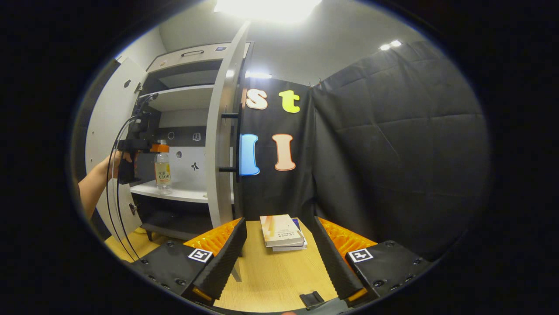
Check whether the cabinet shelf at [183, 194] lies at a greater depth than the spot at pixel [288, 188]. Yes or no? no
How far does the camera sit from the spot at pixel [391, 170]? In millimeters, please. approximately 530 mm
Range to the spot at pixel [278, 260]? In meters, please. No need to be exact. approximately 0.49 m
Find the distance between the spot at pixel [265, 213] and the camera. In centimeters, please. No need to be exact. approximately 95 cm
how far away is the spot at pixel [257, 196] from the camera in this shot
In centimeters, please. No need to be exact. approximately 92 cm
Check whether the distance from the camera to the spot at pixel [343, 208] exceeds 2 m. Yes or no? no
